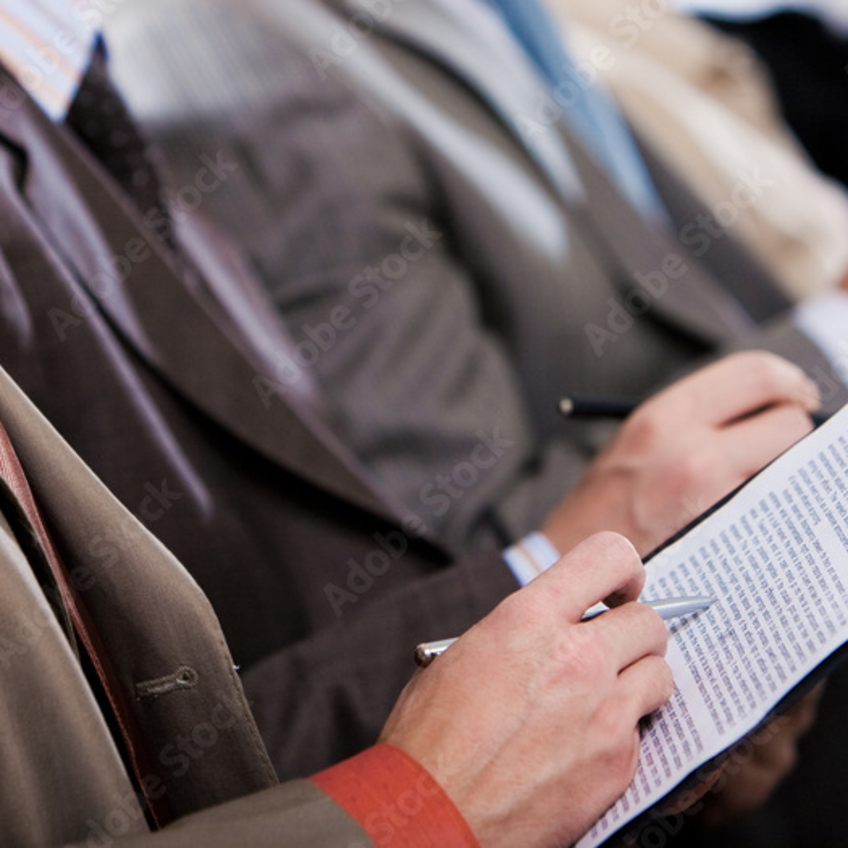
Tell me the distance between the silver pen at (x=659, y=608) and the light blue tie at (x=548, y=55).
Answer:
0.82 m or so.
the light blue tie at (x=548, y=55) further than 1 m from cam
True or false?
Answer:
True
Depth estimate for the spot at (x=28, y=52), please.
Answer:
Roughly 1.30 m from the viewpoint.
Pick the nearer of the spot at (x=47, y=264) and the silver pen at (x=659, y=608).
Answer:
The silver pen at (x=659, y=608), it seems.
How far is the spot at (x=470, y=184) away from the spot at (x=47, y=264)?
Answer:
About 0.42 m apart.
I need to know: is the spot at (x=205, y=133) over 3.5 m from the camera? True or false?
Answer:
False
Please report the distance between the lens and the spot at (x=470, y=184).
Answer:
It's roughly 1.56 m from the lens.
